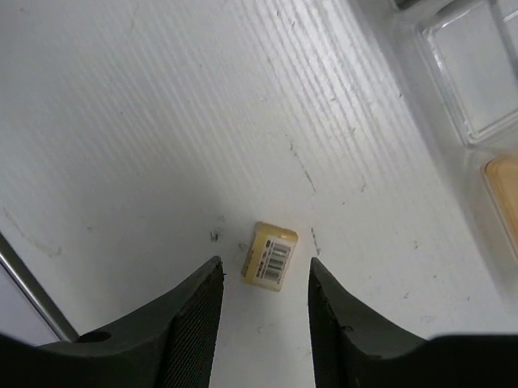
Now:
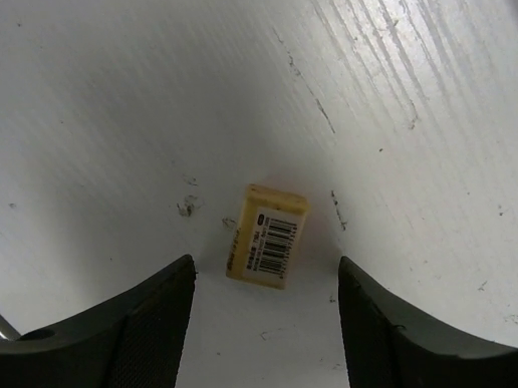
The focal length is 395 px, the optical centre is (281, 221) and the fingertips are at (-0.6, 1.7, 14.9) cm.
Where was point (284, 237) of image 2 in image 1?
[282, 256]
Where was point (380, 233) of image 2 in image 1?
[342, 256]
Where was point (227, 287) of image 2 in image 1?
[241, 290]
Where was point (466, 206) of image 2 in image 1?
[395, 240]
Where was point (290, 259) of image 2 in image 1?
[285, 270]
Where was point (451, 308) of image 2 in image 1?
[387, 310]
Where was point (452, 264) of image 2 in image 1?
[387, 279]
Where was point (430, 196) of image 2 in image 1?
[373, 233]
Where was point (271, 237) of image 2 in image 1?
[274, 255]
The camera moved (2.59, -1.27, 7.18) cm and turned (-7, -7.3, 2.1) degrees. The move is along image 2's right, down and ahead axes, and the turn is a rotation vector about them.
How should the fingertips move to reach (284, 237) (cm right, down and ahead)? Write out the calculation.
In image 1: (282, 256)
Lens distortion: small
Corrected for the turn = (282, 256) rotated by (7, 7.3, -2.1) degrees = (333, 207)
Disparity in x = 333 − 284 = 49 px
Pixels from centre = 333 − 281 = 52 px
Depth = (focal length × move right − pixels from centre × move ahead) ÷ disparity = (395 × 2.59 − 52 × 7.18) ÷ 49 = (1023.05 − 373.36) ÷ 49 = 649.69 ÷ 49 = 13.3 cm
Right of the camera = (x − centre x) × depth ÷ focal length = (284 − 281) × 13.3 ÷ 395 = 0.1 cm
Down from the camera = (y − centre y) × depth ÷ focal length = (237 − 221) × 13.3 ÷ 395 = 0.5 cm
From the fingertips = (right, down, depth) − fingertips = (0.1, 0.5, 13.3) − (-0.6, 1.7, 14.9) = (0.7, -1.2, -1.6) cm
Would closing now pinch that exact spot? no
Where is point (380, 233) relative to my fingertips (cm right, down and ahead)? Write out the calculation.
In image 1: (342, 256)
Lens distortion: small
Corrected for the turn = (342, 256) rotated by (7, 7.3, -2.1) degrees = (395, 205)
Disparity in y = 205 − 233 = -28 px
Pixels from centre = 205 − 221 = -16 px
Depth = (focal length × move down − pixels from centre × move ahead) ÷ disparity = (395 × (-1.27) − (-16) × 7.18) ÷ (-28) = (-501.65 − (-114.88)) ÷ (-28) = -386.77 ÷ (-28) = 13.8 cm
Right of the camera = (x − centre x) × depth ÷ focal length = (380 − 281) × 13.8 ÷ 395 = 3.5 cm
Down from the camera = (y − centre y) × depth ÷ focal length = (233 − 221) × 13.8 ÷ 395 = 0.4 cm
From the fingertips = (right, down, depth) − fingertips = (3.5, 0.4, 13.8) − (-0.6, 1.7, 14.9) = (4.1, -1.3, -1.1) cm
Would closing now pinch that exact spot? maybe
